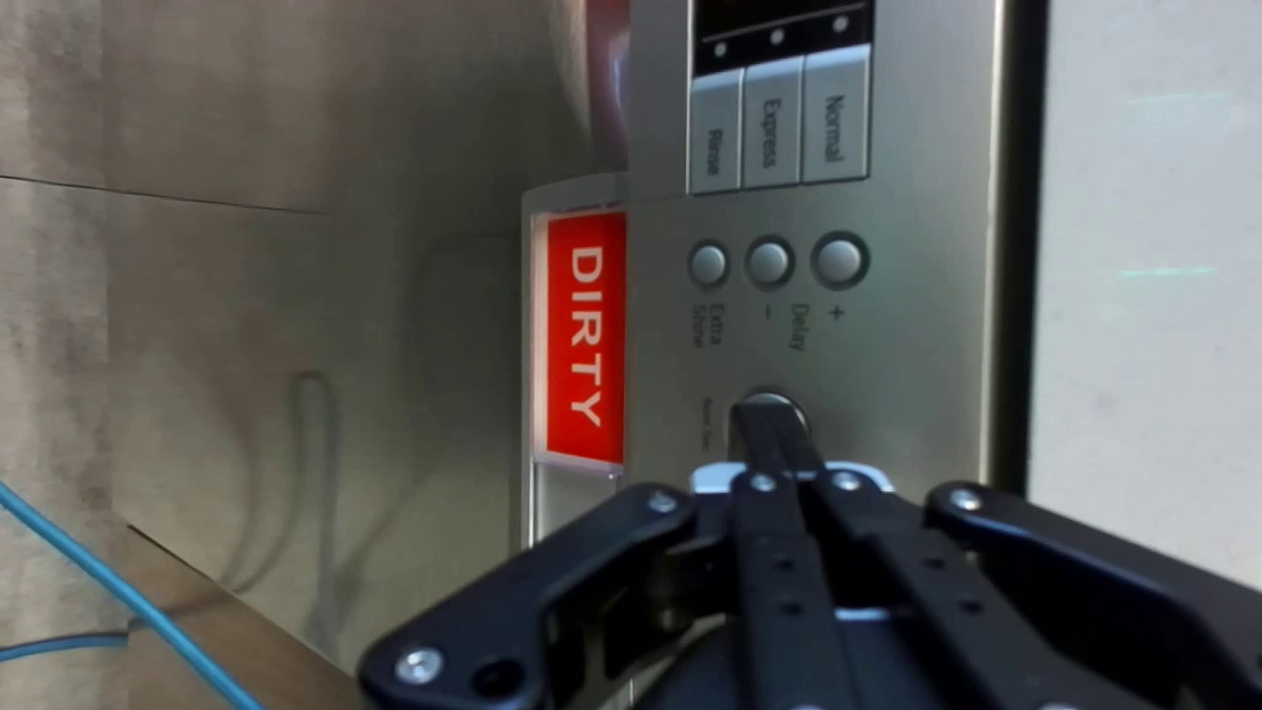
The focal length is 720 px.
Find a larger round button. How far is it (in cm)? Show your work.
Position in the image: (769, 262)
Edge pixels: (769, 239), (769, 287)
Size in the image = 287 - 239 = 48 px
Physical size ~ 1.2 cm
Distance from the camera = focal length * physical size / size in the image = 720 * 1.2 / 48 = 18.0 cm
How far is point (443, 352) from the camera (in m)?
0.30
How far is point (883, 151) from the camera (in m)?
0.16
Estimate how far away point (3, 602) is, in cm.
63.9
